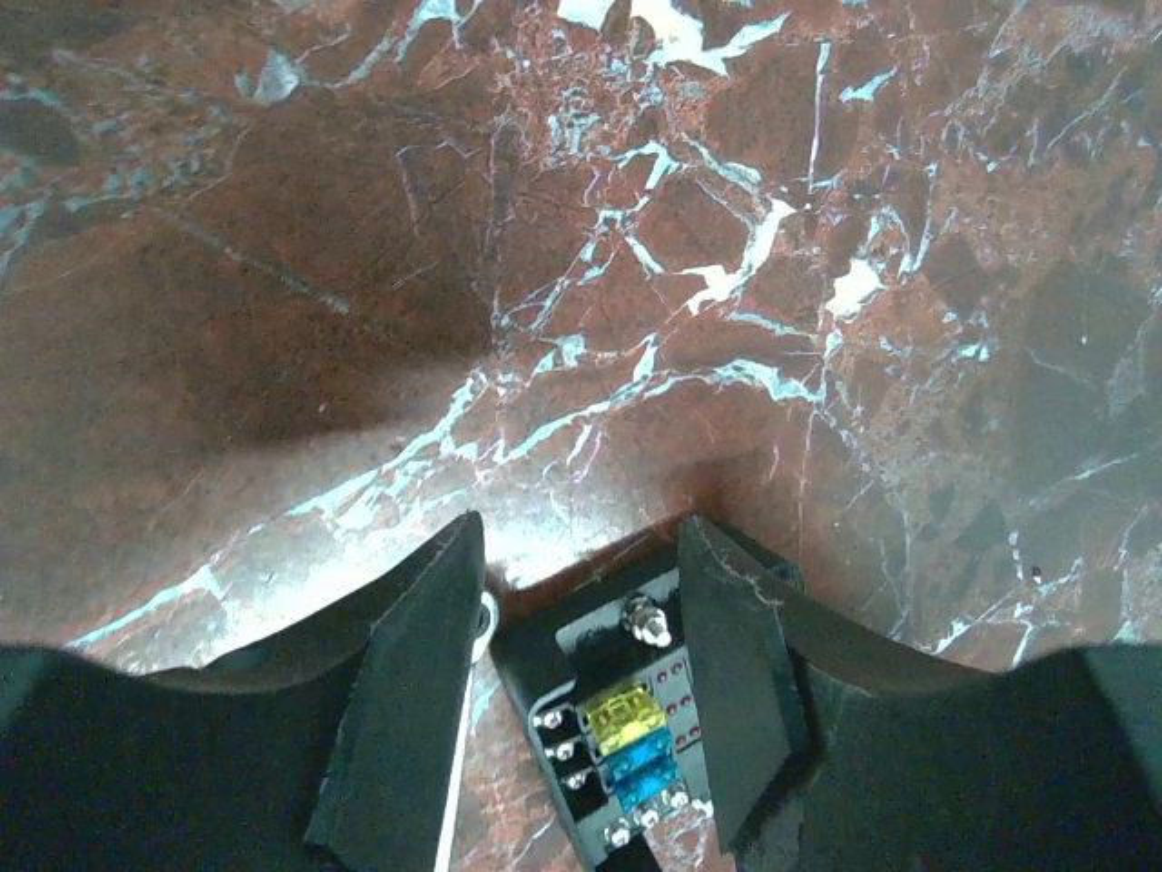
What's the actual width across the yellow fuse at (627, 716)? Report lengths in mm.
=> about 13mm
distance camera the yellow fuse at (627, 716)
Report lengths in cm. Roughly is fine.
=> about 19cm
